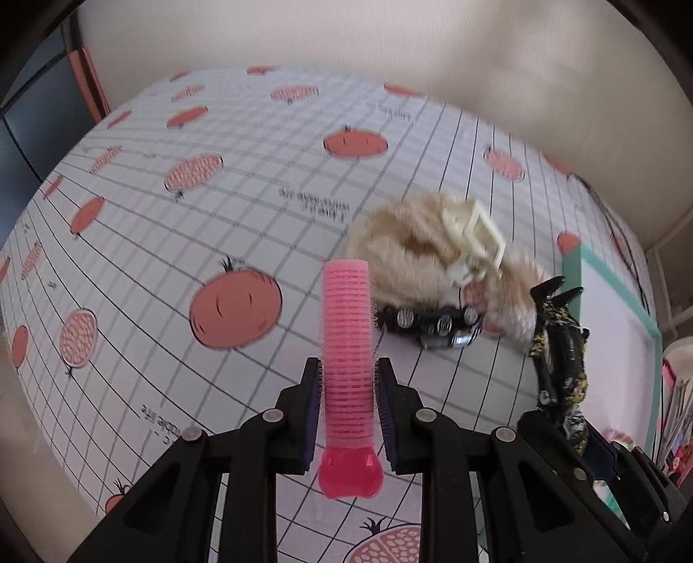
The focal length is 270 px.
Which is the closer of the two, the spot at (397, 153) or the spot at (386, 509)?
the spot at (386, 509)
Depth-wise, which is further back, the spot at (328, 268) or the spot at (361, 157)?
the spot at (361, 157)
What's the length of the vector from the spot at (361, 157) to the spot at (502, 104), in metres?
0.342 m
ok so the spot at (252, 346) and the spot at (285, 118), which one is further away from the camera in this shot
the spot at (285, 118)
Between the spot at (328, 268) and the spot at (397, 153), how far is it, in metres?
0.216 m
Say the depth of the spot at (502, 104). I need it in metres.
0.322 m
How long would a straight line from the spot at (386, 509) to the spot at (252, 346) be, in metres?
0.141 m
